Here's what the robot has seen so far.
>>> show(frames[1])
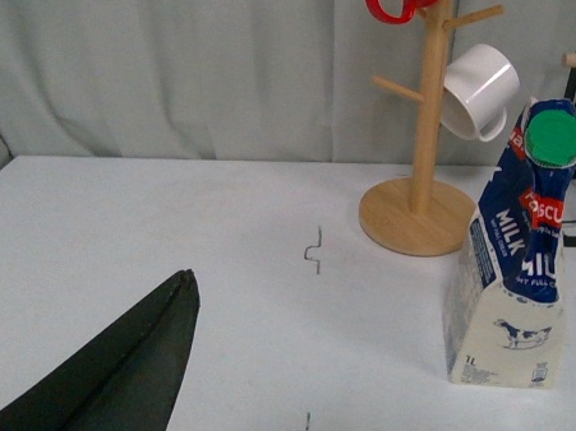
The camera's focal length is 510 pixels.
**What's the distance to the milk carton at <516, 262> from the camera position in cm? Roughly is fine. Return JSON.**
{"estimate_cm": 30}

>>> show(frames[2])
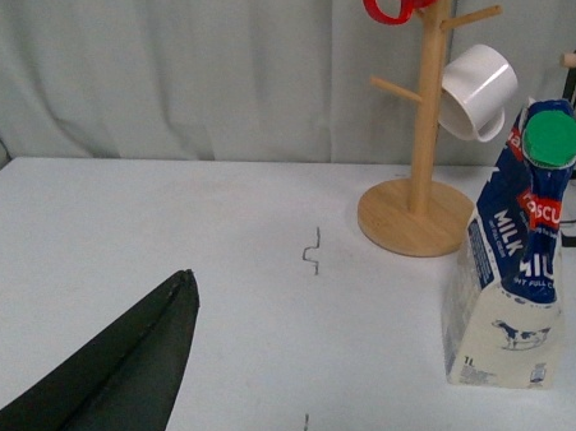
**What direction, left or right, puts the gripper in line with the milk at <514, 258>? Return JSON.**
{"estimate": "right"}

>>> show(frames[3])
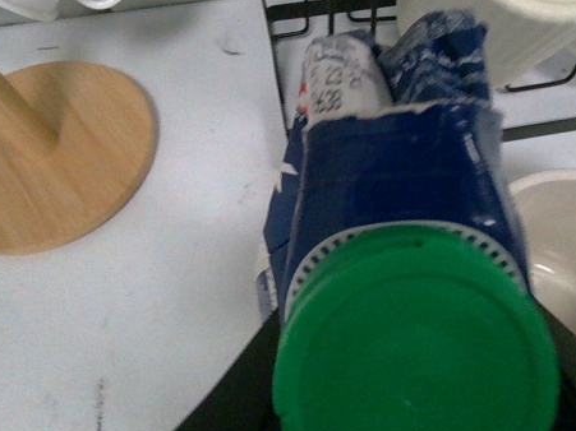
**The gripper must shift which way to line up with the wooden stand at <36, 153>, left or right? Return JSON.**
{"estimate": "left"}

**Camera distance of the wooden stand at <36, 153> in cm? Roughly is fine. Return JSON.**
{"estimate_cm": 28}

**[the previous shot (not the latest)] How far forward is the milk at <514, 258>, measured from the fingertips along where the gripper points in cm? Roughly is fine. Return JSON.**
{"estimate_cm": 16}

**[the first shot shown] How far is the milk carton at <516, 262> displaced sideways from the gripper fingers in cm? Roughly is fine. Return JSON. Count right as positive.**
{"right_cm": 9}

